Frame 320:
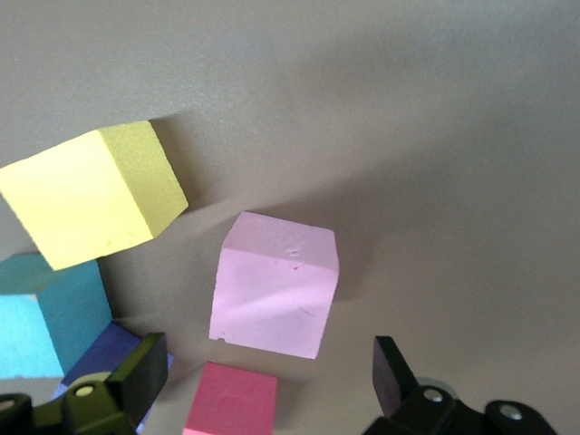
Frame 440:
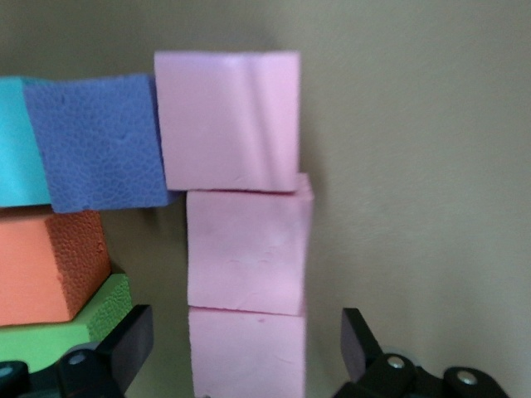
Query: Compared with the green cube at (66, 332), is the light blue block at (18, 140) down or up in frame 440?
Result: up
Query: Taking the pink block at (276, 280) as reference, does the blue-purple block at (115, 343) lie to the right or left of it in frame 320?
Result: left
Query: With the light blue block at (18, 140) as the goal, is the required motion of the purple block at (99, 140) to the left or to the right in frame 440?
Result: left
